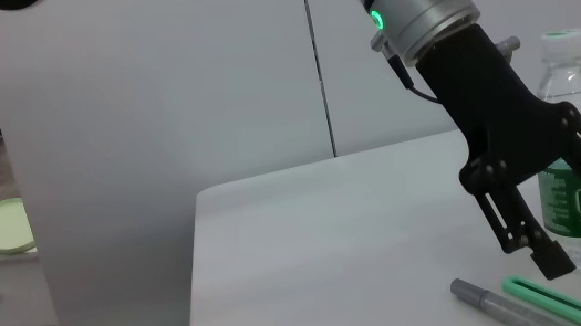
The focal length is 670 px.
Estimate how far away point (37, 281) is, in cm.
140.8
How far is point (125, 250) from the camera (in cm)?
87.5
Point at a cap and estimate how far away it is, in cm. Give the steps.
Pixel: (568, 44)
Edge pixels: (565, 30), (565, 60)
Size in the image = 60 - 30 = 30 px
Physical size ≈ 2.1 cm
Distance = focal length · physical size / size in the image = 670 · 2.1 / 30 = 46.9 cm
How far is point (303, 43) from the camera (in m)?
0.892
